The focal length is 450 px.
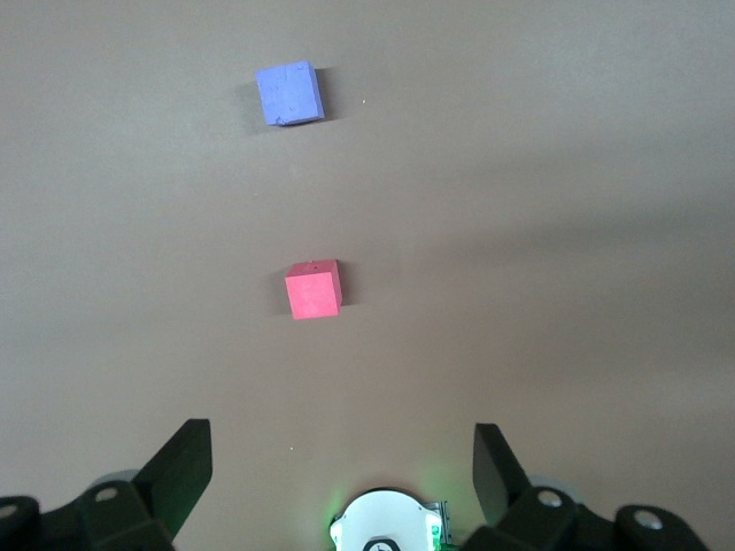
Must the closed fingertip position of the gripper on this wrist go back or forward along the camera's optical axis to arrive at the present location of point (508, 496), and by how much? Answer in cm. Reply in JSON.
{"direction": "back", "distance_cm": 4.9}

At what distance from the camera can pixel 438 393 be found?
67.7 cm

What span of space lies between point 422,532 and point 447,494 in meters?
0.071

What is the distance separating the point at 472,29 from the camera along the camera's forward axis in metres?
0.524

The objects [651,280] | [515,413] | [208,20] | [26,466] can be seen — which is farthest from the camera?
[26,466]

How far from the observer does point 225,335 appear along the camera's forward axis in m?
0.654

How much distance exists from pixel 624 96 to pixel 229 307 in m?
0.588

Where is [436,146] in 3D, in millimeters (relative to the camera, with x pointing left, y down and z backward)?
(-84, -171, -566)

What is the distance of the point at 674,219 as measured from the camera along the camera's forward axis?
58.9 cm

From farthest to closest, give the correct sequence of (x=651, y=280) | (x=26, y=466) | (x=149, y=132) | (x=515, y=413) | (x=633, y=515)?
(x=26, y=466)
(x=515, y=413)
(x=651, y=280)
(x=149, y=132)
(x=633, y=515)

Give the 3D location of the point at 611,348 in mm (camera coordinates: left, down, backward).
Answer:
(-353, 100, -649)

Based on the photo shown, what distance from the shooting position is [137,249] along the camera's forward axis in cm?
61.6

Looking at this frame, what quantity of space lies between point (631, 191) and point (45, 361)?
0.876 meters

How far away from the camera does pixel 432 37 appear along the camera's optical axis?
0.527 meters

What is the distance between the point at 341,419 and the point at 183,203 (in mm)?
394

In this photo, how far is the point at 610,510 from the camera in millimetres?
740

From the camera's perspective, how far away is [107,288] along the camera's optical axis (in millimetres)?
635

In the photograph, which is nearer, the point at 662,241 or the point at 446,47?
the point at 446,47

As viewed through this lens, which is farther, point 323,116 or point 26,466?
point 26,466

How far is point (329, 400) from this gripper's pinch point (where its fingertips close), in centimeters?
53.8

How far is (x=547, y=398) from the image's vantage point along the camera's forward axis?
26.66 inches

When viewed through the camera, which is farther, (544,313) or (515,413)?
(515,413)

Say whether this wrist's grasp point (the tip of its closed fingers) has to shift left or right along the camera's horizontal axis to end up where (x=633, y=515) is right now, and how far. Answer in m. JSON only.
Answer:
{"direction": "right", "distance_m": 0.069}

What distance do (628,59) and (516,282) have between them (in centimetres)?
30.4

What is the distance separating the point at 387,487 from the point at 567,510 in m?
0.697

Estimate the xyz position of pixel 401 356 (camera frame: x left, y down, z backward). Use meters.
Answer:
(-0.045, 0.112, -0.659)

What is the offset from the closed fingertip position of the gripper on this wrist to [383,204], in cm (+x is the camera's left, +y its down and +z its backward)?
(-2.6, -16.2, -42.6)
